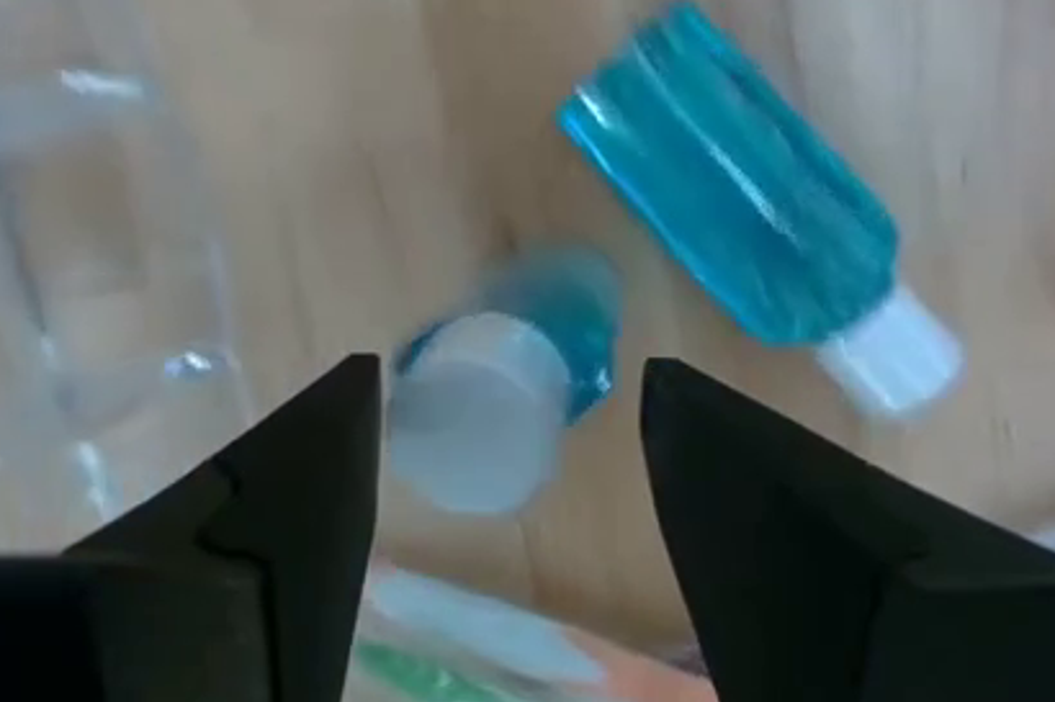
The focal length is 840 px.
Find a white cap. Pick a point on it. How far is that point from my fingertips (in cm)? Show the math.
Where the fingertips would meet: at (513, 389), depth ~ 10.9 cm
White cap: at (891, 358), depth ~ 15.8 cm
Forward = object depth - fingertip depth = 15.8 - 10.9 = 4.9 cm
Right of the fingertips ~ 7.7 cm
Down from the fingertips ~ 0.3 cm
Straight-line distance = sqrt(forward**2 + right**2 + down**2) = sqrt(4.9**2 + 7.7**2 + 0.3**2) = 9.1 cm
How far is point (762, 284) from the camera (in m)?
0.164
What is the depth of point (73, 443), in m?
0.232
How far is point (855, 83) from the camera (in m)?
0.171
